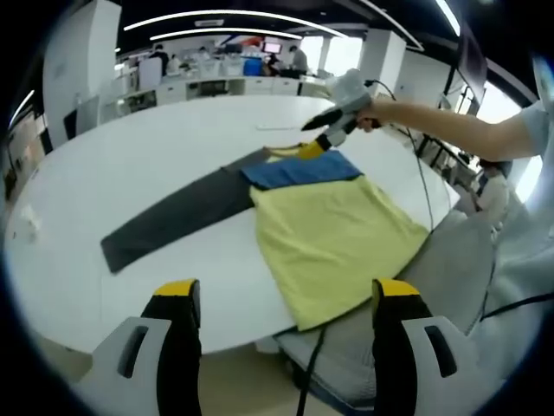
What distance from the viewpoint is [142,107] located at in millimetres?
2316

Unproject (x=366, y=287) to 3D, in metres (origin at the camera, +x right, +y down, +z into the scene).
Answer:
(0.130, 0.133, 0.249)

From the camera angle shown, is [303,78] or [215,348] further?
[303,78]

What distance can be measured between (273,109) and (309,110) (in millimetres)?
220

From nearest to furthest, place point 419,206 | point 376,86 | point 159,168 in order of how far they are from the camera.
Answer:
1. point 159,168
2. point 419,206
3. point 376,86

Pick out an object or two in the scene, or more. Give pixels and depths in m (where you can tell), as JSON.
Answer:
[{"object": "dark grey strip", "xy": [173, 217], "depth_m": 0.292}, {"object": "grey chair", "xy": [452, 282]}, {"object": "blue band", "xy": [303, 169]}, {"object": "white table", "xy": [130, 165], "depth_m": 0.382}]

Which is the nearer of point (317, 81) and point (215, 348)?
point (215, 348)

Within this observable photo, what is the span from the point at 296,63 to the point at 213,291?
199.14 inches

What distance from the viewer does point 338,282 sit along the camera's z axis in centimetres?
25.1

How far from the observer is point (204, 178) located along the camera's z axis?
0.38 metres

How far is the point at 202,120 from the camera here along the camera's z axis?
643 mm

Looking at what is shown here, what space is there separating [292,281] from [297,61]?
5.03 meters

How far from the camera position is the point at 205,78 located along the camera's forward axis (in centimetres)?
177.7

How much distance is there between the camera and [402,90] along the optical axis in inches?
133.89

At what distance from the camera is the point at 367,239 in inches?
12.64

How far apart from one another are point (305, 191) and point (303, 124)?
44.4cm

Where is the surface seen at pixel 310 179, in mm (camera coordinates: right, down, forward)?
(60, -55, 426)

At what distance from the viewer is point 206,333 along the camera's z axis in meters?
0.17
